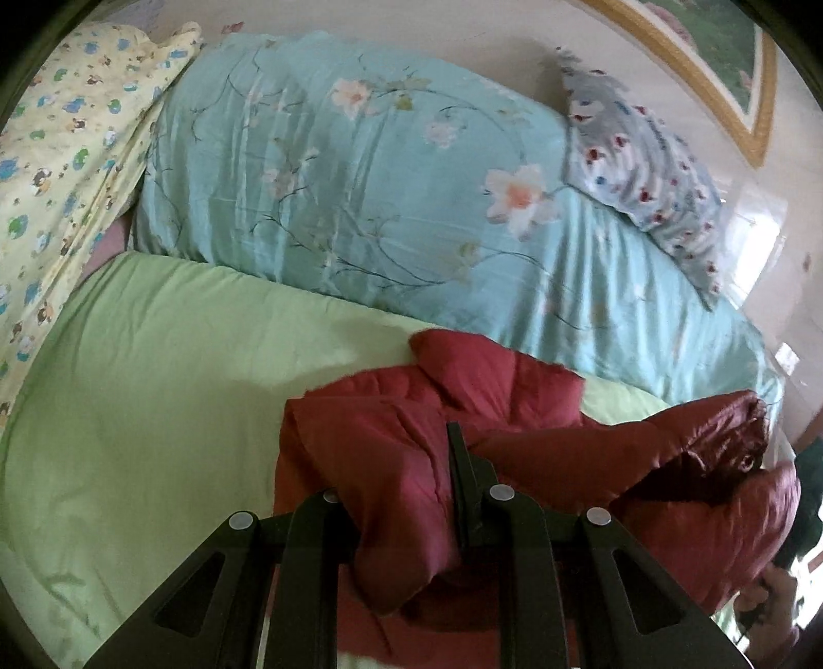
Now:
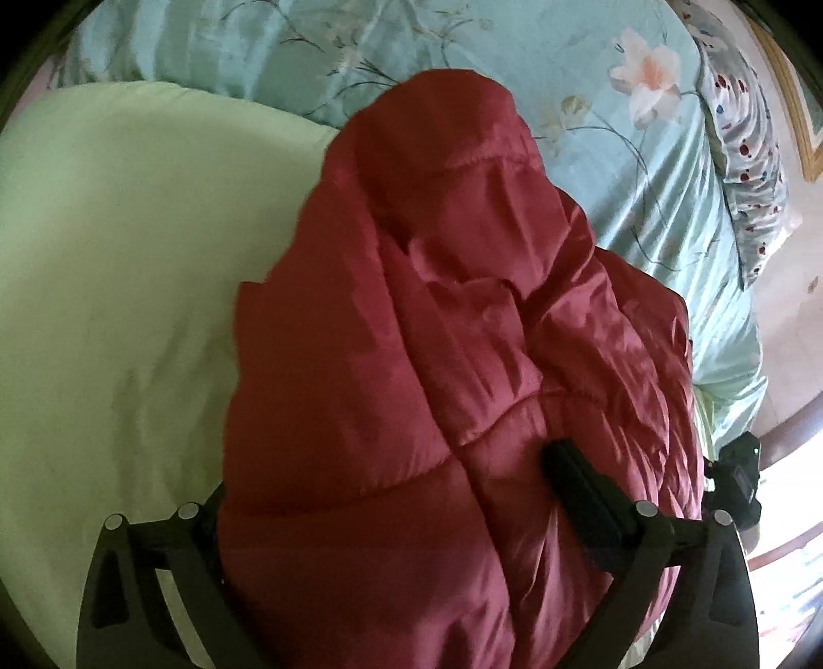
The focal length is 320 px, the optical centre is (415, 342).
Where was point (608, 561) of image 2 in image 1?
on the gripper
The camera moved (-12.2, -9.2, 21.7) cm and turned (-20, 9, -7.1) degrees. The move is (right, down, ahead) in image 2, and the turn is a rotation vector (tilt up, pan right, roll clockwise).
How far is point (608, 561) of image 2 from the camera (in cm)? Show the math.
Same point in image 1: it moves with the camera, so can't triangulate
Estimated depth ≈ 5.7 cm
